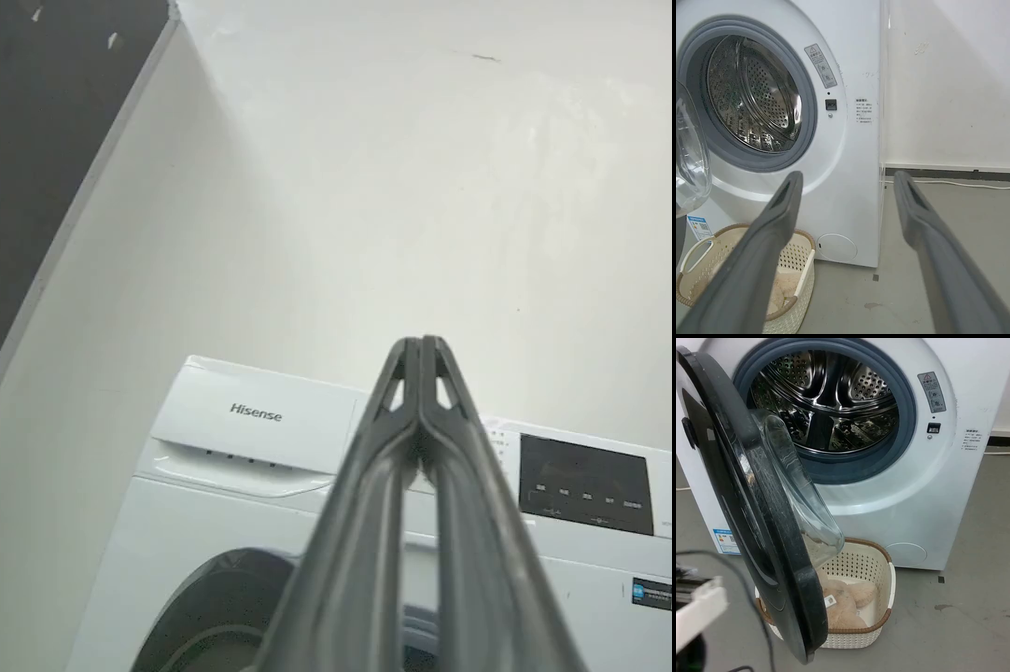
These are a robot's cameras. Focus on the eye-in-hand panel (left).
Operator: Tell me how far into the scene the spot at pixel (614, 616) sits, measured from the camera.
Robot: 41.1 cm
Operator: Could you estimate how far the spot at pixel (222, 392) is from the camera?
Robot: 54.1 cm
Operator: Check: the washing machine at (257, 421) nearer than 100 cm to camera? Reply YES or NO.
Robot: YES
Operator: Estimate the distance from the camera to the spot at pixel (183, 417).
Robot: 52.8 cm
Operator: Is the spot at pixel (140, 489) located more distant from the camera compared to the spot at pixel (4, 504)? Reply YES or NO.
Robot: NO
